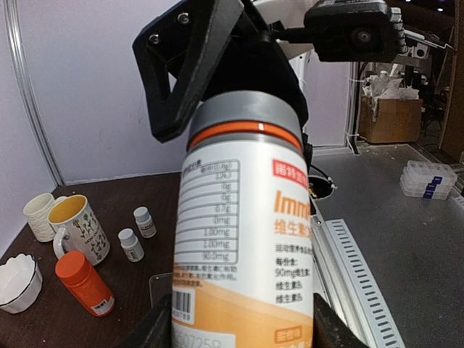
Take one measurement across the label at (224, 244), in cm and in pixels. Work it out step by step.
Actual span ~ 4.5 cm
Opposite edges: (175, 244), (311, 244)
Apparent span = 311 - 175 = 136 px
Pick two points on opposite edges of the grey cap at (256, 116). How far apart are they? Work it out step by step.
Actual span ~ 4.1 cm
Opposite edges: (194, 116), (297, 117)
Apparent span = sqrt((297 - 194)**2 + (117 - 116)**2) = 103 px
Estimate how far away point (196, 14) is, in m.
0.094
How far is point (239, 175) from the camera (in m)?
0.074
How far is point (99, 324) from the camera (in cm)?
29.5
